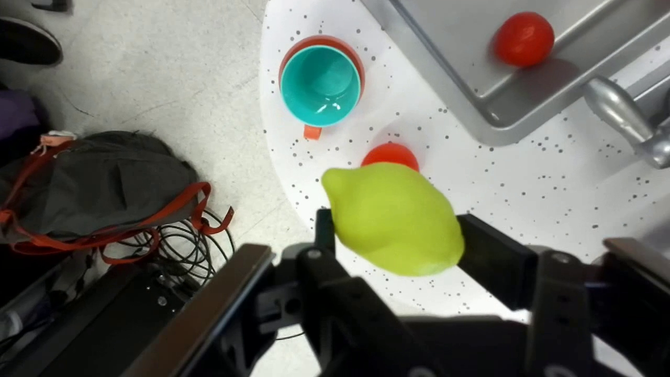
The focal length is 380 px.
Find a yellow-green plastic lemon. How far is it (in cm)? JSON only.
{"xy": [394, 218], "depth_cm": 14.2}
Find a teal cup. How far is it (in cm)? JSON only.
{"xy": [320, 87], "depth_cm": 29.0}
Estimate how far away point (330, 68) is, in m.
0.28
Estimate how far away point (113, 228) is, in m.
0.74
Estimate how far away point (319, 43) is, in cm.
24.2
